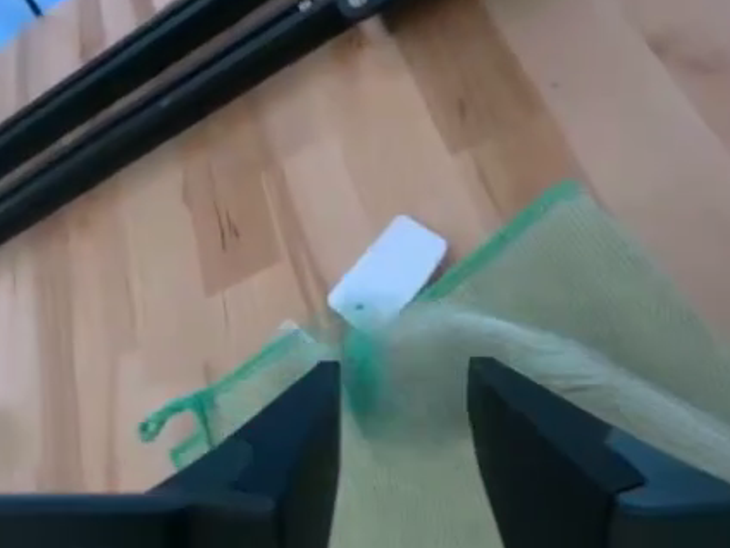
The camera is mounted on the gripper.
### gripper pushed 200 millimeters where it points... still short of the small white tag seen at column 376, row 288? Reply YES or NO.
NO

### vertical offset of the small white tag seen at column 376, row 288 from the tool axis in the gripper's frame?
23 millimeters down

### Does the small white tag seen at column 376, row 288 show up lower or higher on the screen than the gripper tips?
higher

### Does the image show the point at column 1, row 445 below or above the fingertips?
below

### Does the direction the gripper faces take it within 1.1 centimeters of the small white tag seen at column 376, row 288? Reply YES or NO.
NO

